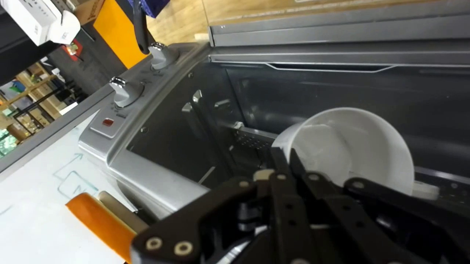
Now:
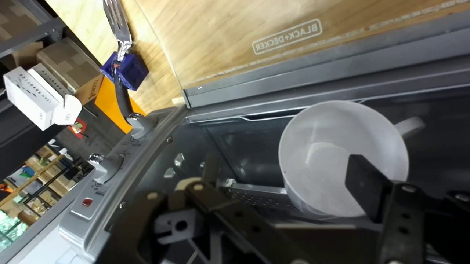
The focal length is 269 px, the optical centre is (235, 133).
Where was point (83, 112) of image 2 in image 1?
[80, 33]
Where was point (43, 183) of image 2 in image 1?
[33, 100]
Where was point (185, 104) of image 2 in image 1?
[209, 42]
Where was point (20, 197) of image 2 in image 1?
[9, 110]
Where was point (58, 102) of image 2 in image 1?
[56, 17]
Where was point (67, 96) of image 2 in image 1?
[65, 12]
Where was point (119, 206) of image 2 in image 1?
[140, 130]
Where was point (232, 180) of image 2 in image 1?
[240, 123]
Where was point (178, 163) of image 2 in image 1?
[196, 99]
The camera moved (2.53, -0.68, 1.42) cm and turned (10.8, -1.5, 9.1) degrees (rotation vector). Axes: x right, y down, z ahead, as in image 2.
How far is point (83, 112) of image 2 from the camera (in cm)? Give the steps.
In image 1: (80, 33)
Lens distortion: small
Corrected for the turn = (80, 33) rotated by (-10.8, 1.5, -9.1) degrees = (86, 112)
Disparity in x = 86 - 83 = 3 px, too small to triangulate
Estimated depth ≈ 296.7 cm
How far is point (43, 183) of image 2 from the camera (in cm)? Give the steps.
In image 1: (33, 100)
Lens distortion: small
Corrected for the turn = (33, 100) rotated by (-10.8, 1.5, -9.1) degrees = (44, 182)
Disparity in x = 44 - 43 = 1 px, too small to triangulate
Estimated depth ≈ 457.7 cm
